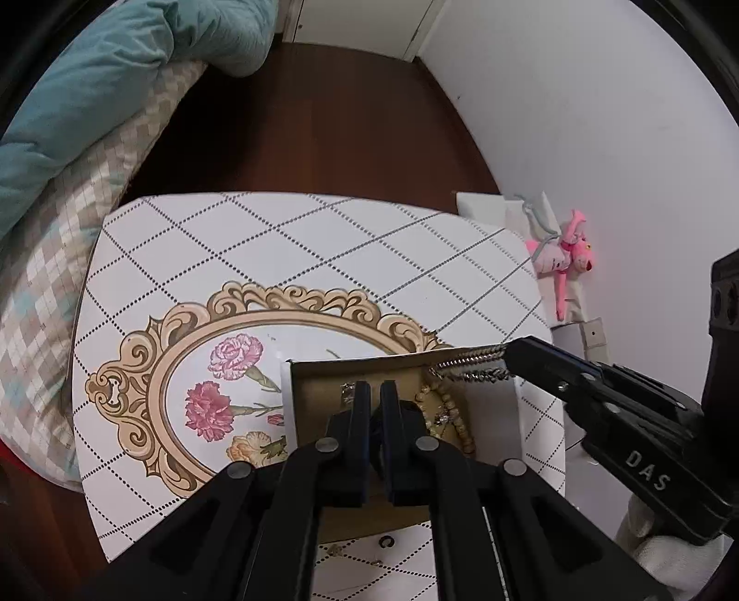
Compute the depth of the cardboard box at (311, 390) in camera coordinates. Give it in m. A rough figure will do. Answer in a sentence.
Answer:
The distance from the camera to the cardboard box at (311, 390) is 0.22 metres.
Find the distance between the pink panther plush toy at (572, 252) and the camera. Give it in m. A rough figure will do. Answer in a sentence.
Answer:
The range from the camera to the pink panther plush toy at (572, 252) is 0.64 metres.
